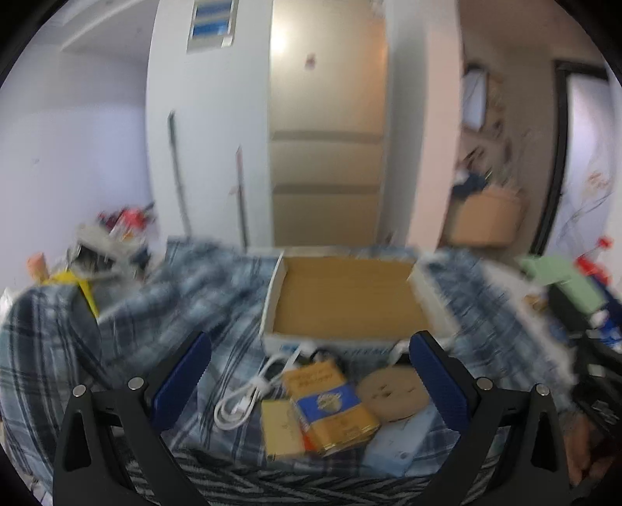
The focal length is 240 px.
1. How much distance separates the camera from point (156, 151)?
About 1303 millimeters
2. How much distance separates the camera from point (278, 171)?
About 1023 millimeters
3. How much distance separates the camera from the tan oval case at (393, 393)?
About 201 millimeters
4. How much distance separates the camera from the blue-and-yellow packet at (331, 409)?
About 176 millimeters
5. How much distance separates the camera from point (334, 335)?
About 307 millimeters
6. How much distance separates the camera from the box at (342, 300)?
About 372 millimeters
